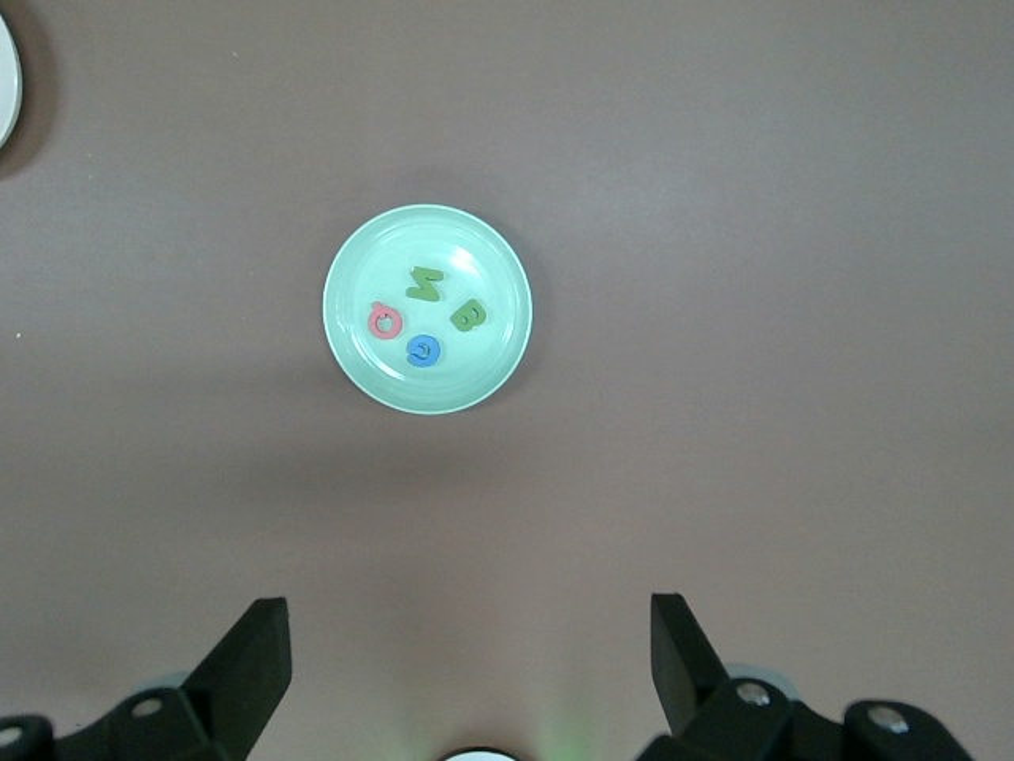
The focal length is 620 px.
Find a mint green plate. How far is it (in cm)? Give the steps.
Position in the image: (428, 294)
Opposite edges: (427, 205), (427, 413)
Size in pixels = 413 - 205 = 208 px
Physical size: about 19.8 cm
Depth = focal length * physical size / size in pixels = 620 * 19.8 / 208 = 59.0 cm
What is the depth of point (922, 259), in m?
0.590
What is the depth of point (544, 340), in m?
0.609
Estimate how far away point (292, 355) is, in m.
0.615
